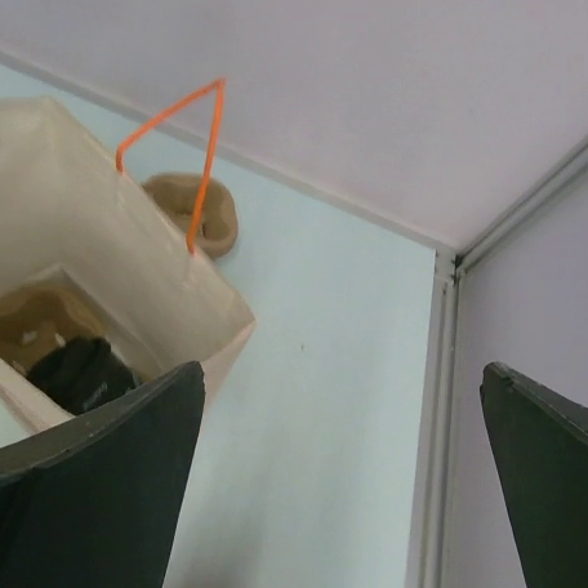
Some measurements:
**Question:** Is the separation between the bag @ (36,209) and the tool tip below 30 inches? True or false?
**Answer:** true

